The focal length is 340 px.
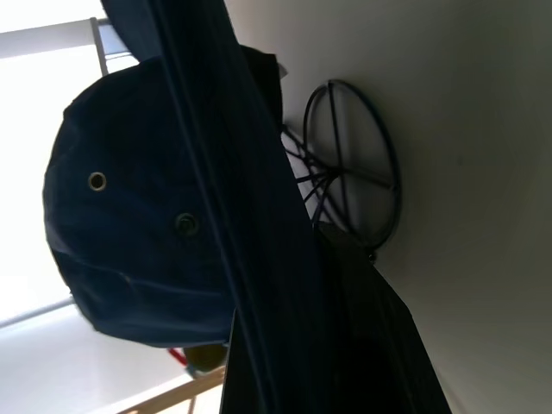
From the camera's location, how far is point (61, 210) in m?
0.133

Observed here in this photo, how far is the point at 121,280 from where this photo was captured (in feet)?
0.465

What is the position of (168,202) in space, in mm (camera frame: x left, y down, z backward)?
(42, -2, -132)

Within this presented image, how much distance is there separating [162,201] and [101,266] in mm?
36

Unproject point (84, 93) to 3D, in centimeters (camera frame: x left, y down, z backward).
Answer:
(7.7, -4.7, -13.6)

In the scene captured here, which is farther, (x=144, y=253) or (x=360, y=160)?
(x=360, y=160)

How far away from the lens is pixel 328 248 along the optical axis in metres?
0.074

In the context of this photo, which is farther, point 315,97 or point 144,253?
point 315,97

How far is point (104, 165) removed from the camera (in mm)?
132

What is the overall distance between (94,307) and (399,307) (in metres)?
0.131

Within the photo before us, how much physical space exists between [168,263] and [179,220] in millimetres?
18

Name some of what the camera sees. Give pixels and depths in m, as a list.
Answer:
- crown (129, 224): 0.133 m

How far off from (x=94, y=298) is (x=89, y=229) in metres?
0.033

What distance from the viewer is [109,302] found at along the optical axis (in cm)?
14.4

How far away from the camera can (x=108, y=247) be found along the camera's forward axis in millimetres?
135

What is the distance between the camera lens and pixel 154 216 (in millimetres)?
133

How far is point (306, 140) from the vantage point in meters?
0.287
